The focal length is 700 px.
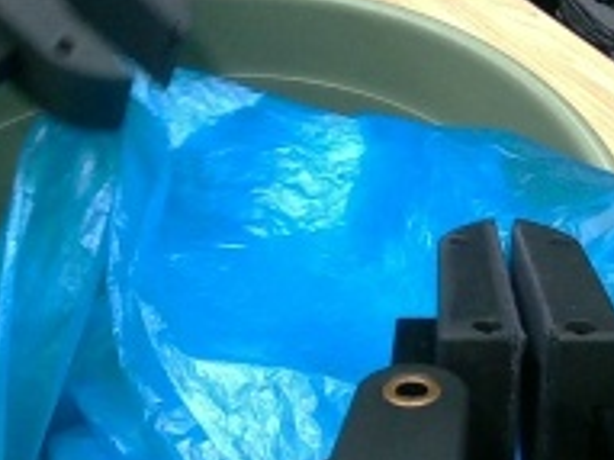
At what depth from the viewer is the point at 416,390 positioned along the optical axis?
0.230 feet

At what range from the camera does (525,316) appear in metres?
0.085

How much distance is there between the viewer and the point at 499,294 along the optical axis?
0.273 ft

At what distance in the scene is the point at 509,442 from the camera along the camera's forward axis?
0.244 feet

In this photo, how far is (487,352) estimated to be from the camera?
0.073 meters

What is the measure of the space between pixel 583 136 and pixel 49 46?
4.84 inches

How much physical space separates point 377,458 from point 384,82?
18.6 centimetres

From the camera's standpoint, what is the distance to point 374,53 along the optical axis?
0.745 feet

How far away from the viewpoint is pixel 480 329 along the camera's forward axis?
0.077 meters

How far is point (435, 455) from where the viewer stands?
2.31 inches

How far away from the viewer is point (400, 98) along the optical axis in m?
0.231

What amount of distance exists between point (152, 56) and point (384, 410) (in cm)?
11.6

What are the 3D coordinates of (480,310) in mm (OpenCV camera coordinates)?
(20, 9, 79)

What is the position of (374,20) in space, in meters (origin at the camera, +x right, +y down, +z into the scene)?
(0.022, -0.066, 0.221)

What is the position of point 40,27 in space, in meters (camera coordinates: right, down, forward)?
(-0.046, -0.035, 0.133)
